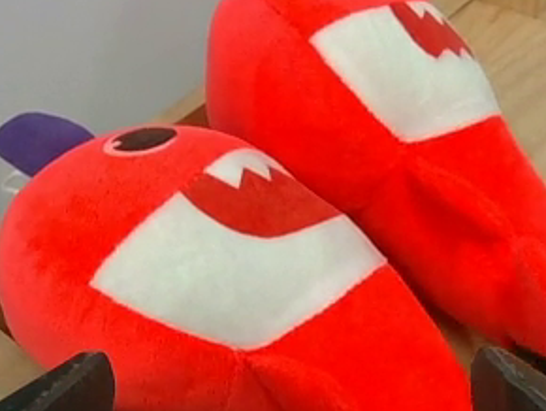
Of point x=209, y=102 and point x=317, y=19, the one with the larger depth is point x=209, y=102.
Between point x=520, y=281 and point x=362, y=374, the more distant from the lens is point x=520, y=281.
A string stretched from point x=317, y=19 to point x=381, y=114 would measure 0.042 m.
